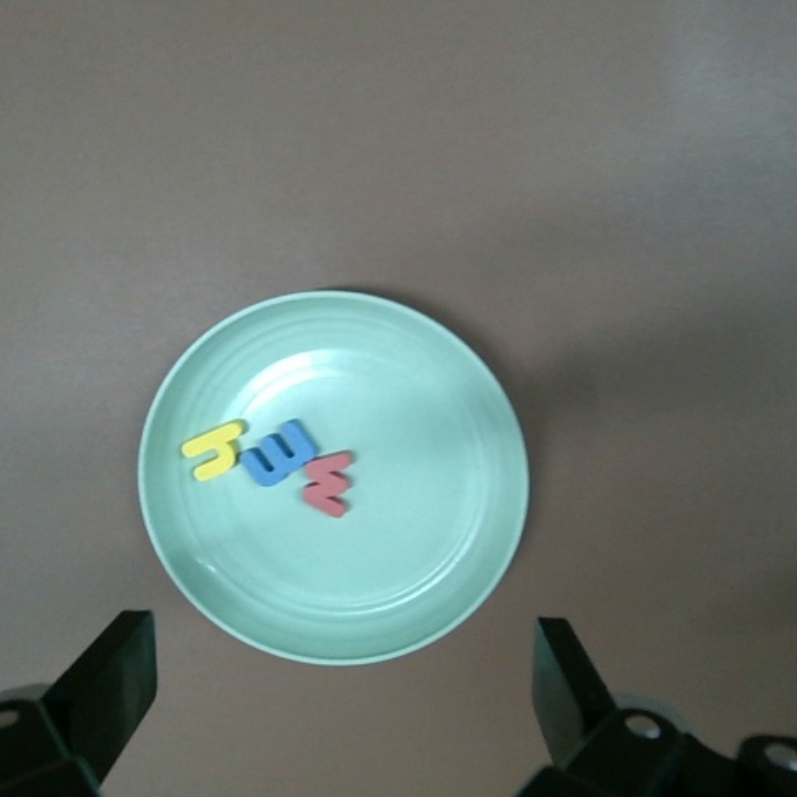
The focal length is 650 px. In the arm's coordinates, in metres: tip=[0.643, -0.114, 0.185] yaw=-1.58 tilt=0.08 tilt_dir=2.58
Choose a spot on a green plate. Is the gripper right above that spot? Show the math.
Green plate: pixel (361, 588)
Spot straight below the gripper: (382, 468)
Offset right in the image ≈ -0.013 m
Offset up in the image ≈ -0.069 m
Image right, in the arm's axes = (cos(yaw), sin(yaw)) = (cos(-1.58), sin(-1.58)) = (-0.009, -1.000)
Image up, in the arm's axes = (-sin(yaw), cos(yaw)) = (1.000, -0.009)
Move = offset right * image right + offset up * image up = -0.013 * (-0.009, -1.000) + (-0.069) * (1.000, -0.009) = (-0.069, 0.014) m
New position = tip + move = (0.643, -0.114) + (-0.069, 0.014) = (0.574, -0.100) m
Distance to move = sqrt((-0.069)^2 + 0.014^2) = 0.070 m
Lined up (within 0.02 m)? 0.070 >= 0.02, so no
